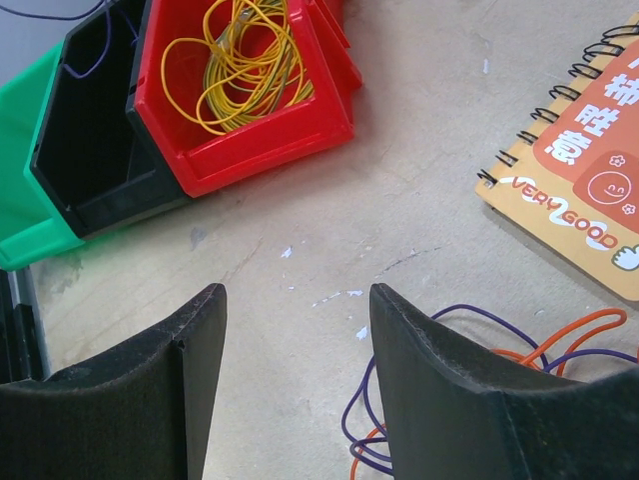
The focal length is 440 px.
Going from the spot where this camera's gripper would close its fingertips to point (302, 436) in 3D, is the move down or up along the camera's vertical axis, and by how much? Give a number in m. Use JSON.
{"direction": "down", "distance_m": 0.082}

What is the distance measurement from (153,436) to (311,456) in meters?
0.159

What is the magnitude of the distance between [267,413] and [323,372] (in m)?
0.041

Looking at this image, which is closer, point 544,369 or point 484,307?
point 544,369

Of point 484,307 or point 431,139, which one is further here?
point 431,139

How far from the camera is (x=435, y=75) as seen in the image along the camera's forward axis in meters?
0.253

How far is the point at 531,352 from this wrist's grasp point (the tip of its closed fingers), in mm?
104

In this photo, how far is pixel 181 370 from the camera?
0.091 meters

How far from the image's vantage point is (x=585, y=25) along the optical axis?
217 millimetres

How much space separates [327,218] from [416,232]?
0.056 m

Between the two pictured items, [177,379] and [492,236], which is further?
[492,236]

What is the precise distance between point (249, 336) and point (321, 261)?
0.063 metres

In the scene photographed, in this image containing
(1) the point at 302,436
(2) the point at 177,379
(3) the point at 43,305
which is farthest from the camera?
(3) the point at 43,305

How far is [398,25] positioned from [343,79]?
0.059 metres

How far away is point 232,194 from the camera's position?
30.9 centimetres

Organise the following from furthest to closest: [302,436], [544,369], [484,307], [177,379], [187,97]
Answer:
[187,97], [302,436], [484,307], [544,369], [177,379]

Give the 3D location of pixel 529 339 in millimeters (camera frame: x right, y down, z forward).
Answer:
(87, 41, 181)

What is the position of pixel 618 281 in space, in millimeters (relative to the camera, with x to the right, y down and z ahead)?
(111, 15, 164)

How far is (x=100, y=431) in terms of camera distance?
55 mm

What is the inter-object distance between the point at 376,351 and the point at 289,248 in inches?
5.48

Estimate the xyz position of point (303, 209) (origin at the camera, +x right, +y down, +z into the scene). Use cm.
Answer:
(-1.1, -1.9, 27.0)

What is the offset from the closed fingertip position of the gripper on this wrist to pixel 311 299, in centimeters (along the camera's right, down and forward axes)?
(0.3, 1.6, 9.5)

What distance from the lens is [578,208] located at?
179 millimetres

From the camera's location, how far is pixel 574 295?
17.9 centimetres

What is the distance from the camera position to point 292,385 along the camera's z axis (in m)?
0.232

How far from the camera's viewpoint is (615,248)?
6.61 inches

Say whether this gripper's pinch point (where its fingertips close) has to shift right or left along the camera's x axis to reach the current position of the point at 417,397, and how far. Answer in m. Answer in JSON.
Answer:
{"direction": "right", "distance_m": 0.028}
